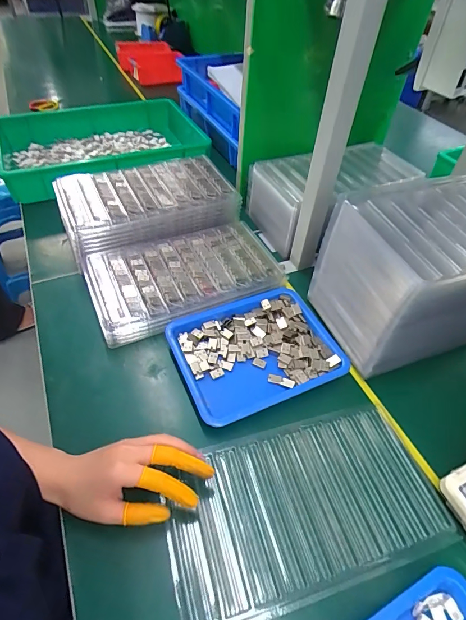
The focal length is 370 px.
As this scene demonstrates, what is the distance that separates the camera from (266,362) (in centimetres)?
51.8

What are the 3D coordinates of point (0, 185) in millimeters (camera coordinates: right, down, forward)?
(-862, -463, 1354)

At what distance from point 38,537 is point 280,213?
0.567m

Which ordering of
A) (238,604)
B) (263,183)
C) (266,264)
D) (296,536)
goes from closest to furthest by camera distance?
1. (238,604)
2. (296,536)
3. (266,264)
4. (263,183)

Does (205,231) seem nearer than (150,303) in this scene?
No

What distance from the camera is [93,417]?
0.466 m

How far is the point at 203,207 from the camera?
66.4 cm

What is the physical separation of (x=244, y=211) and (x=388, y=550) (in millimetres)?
630

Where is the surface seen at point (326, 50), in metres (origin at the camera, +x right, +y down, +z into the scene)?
(0.175, -0.486, 0.684)

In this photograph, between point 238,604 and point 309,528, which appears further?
point 309,528

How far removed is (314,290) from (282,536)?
347mm

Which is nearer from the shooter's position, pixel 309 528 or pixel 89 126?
pixel 309 528

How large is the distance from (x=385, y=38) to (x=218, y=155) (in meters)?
0.457

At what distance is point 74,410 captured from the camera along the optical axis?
469 millimetres

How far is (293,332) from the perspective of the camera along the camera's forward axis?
54.3cm

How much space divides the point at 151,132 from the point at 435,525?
40.37 inches

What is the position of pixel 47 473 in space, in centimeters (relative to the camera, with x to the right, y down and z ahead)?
(-18.5, 16.3, 36.4)

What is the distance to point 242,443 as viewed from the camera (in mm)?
440

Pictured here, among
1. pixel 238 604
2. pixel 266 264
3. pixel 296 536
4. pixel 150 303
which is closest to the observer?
pixel 238 604

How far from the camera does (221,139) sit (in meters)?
0.923

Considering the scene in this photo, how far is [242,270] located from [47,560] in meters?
0.441

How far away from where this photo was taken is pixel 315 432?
455mm

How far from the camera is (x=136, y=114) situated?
0.993 metres
